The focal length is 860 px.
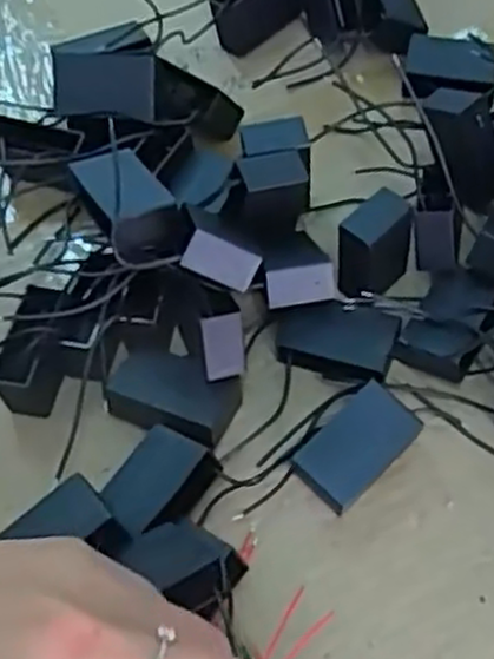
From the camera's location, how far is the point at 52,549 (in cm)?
25.1

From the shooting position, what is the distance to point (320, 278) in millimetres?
359

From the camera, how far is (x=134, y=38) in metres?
0.448

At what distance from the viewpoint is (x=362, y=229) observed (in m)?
0.356

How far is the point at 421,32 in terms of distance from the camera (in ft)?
1.484

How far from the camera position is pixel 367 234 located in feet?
1.162

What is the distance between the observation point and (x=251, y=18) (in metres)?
0.475

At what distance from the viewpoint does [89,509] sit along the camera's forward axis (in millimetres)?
300

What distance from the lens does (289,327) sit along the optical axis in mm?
375
